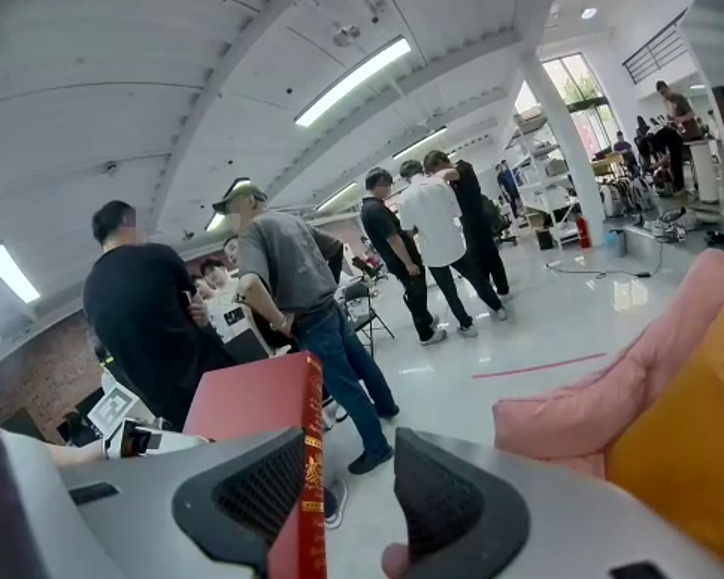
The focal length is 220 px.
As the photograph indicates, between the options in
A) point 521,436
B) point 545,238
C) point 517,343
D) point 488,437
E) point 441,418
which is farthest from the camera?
point 545,238

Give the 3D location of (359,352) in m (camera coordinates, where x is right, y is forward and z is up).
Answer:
(-0.016, 1.242, -0.361)

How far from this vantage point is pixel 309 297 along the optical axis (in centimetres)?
98.6

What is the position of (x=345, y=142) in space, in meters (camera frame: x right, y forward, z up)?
(-0.257, 3.511, 2.491)

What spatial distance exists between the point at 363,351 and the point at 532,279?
2355mm

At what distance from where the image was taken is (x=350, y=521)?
0.78 metres

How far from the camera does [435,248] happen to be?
179.5cm

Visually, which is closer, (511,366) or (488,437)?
(488,437)

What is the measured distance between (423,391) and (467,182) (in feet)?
5.88

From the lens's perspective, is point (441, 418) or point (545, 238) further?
point (545, 238)

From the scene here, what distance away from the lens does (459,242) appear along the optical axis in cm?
180.2

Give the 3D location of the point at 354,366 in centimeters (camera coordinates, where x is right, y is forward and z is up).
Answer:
(-4.2, 125.2, -44.7)

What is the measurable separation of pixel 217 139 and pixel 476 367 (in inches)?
129.21

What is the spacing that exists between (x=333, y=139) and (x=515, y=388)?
3663mm

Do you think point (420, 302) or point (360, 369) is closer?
point (360, 369)

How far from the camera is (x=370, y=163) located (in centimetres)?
449.6

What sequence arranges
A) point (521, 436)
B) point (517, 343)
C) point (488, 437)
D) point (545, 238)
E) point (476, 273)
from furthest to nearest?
point (545, 238), point (476, 273), point (517, 343), point (488, 437), point (521, 436)

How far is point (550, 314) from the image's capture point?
1638 mm

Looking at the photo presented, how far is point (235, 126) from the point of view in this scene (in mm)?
1928

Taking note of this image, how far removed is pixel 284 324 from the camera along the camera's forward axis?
2.926ft

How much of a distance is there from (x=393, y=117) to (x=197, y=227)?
12.575 feet

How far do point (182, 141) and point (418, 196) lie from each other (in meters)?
2.14

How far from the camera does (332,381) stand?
3.315 feet
